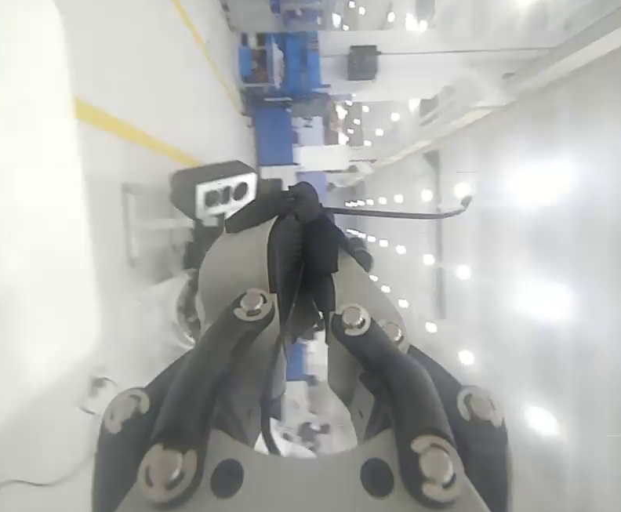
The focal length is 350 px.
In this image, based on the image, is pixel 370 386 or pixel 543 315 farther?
pixel 543 315

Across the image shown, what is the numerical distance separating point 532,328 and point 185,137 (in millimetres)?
5250

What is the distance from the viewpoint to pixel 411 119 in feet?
22.955

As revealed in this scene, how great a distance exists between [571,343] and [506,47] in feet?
14.200

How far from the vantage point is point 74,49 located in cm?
162.4

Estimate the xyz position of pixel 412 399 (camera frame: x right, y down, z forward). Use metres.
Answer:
(0.021, 0.028, 0.073)

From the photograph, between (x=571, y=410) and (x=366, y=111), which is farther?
(x=366, y=111)

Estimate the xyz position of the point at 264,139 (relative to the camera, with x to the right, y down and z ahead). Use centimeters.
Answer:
(-84.2, -217.8, 625.7)

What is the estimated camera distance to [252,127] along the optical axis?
20.639 feet

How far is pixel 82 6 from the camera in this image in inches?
66.40

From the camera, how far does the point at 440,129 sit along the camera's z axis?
6492 millimetres

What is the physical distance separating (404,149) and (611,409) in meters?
5.344

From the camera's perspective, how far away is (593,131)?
4343 mm

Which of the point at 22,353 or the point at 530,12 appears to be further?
the point at 530,12

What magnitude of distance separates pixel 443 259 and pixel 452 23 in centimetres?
415.5

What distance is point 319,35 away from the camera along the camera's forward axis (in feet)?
18.338

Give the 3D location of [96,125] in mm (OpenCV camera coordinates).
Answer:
(-1134, -708, 1808)

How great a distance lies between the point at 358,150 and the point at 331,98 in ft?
5.466

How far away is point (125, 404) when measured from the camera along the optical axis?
7.6cm

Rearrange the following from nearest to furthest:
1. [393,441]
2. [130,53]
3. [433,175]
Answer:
1. [393,441]
2. [130,53]
3. [433,175]

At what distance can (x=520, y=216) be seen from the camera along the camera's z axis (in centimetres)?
527.3

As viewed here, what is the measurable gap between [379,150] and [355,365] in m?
8.206

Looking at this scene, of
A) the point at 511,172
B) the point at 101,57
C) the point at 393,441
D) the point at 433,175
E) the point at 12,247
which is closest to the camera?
the point at 393,441
